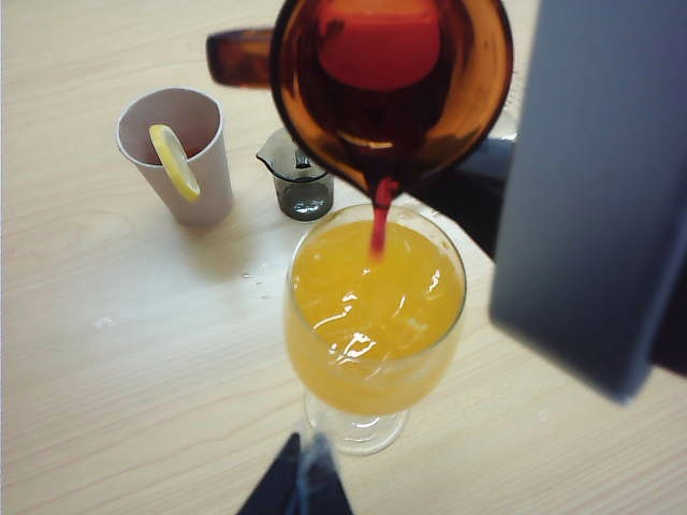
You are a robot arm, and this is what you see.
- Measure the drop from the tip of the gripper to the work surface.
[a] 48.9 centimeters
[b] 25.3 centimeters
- [b]
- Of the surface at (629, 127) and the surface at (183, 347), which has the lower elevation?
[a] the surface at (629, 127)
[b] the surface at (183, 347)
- [b]
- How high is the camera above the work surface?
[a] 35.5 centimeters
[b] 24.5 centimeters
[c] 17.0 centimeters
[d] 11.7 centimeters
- [a]
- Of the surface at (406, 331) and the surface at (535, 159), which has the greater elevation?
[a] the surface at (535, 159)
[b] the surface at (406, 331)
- [a]
